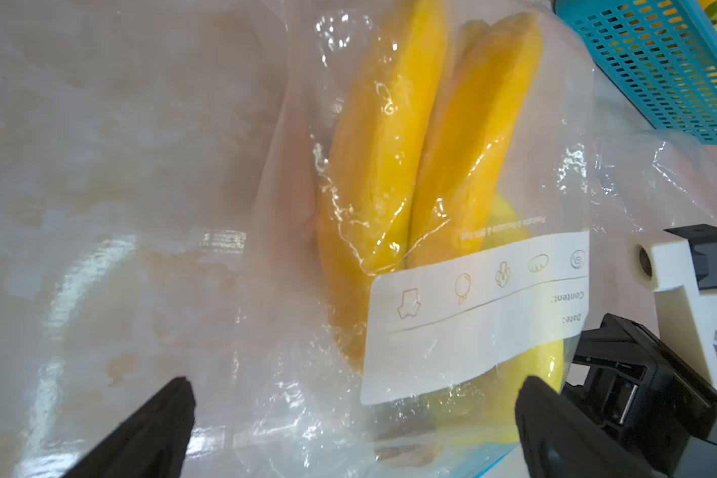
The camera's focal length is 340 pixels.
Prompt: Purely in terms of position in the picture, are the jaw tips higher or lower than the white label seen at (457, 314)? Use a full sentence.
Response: The jaw tips are lower in the picture.

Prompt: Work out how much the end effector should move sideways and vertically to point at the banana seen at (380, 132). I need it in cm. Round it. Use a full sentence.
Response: Along its own axes, the gripper should go toward the banana seen at (380, 132) by 1 cm to the right and 5 cm up.

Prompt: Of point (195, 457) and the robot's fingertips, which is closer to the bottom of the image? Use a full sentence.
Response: Point (195, 457) is nearer the bottom of the image than the robot's fingertips.

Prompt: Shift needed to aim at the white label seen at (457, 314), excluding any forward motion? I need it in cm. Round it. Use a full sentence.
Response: The in-plane displacement between the gripper axis and the white label seen at (457, 314) amounts to 3 cm to the right and 0 cm up.

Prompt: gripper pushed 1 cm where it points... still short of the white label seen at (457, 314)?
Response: yes

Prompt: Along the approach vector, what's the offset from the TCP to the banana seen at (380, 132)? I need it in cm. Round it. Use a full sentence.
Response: Along where the gripper points, the separation between its tips and the banana seen at (380, 132) is 5 cm.

